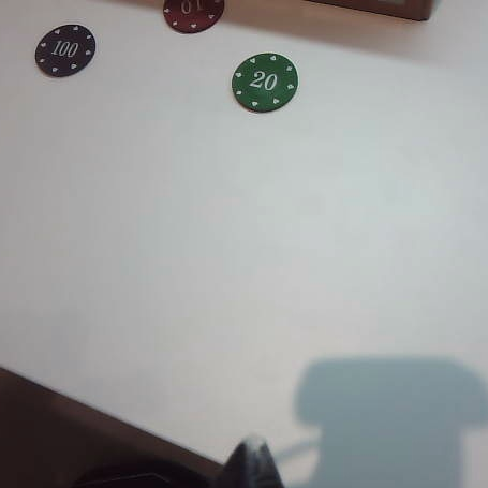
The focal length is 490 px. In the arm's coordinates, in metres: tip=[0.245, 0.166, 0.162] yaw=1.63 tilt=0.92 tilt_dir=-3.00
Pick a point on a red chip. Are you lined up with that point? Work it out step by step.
Red chip: pixel (190, 16)
Spot straight below the gripper: (312, 444)
Error right in the picture ≈ -0.079 m
Error up in the picture ≈ 0.247 m
Picture right, in the arm's axes = (cos(yaw), sin(yaw)) = (cos(1.63), sin(1.63)) = (-0.059, 0.998)
Picture up, in the arm's axes = (-sin(yaw), cos(yaw)) = (-0.998, -0.059)
Move = error right × picture right + error up × picture up = -0.079 × (-0.059, 0.998) + 0.247 × (-0.998, -0.059) = (-0.242, -0.093) m
Goal = tip + move = (0.245, 0.166) + (-0.242, -0.093) = (0.003, 0.073) m
Length of the move = √((-0.242)² + (-0.093)²) = 0.259 m
Lined up (within 0.02 m)? 0.259 ≥ 0.02, so no
